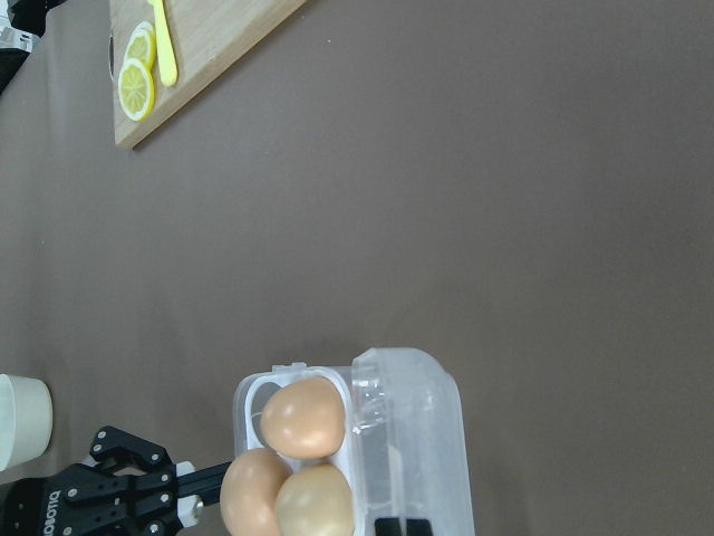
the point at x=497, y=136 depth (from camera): 27 centimeters
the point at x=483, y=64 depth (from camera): 28 centimeters
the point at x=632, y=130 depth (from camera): 22 centimeters
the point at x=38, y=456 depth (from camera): 66 centimeters
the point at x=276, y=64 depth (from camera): 40 centimeters
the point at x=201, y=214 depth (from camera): 45 centimeters
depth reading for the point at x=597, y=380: 23 centimeters
